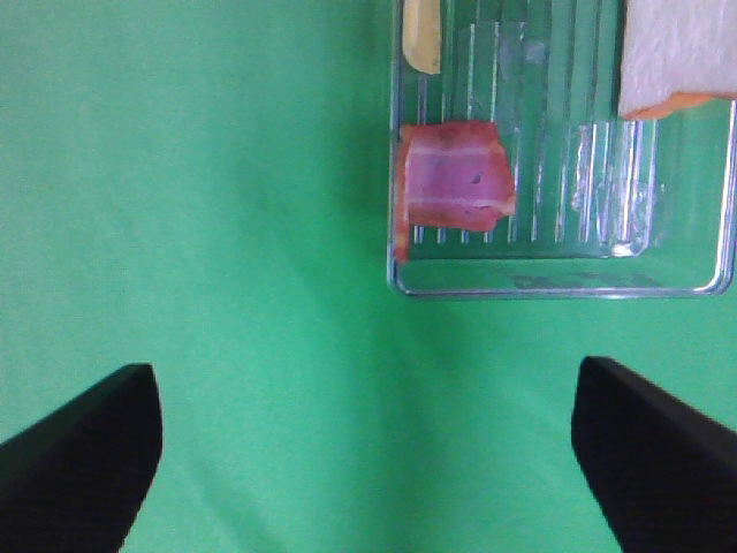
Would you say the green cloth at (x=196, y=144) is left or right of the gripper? Looks like left.
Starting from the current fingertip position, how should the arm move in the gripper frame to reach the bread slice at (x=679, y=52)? 0.121 m right, 0.066 m up and 0.127 m forward, relative to the hand.
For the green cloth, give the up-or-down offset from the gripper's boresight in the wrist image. You need 0.027 m up.
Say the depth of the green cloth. It's roughly 0.255 m from the lens.
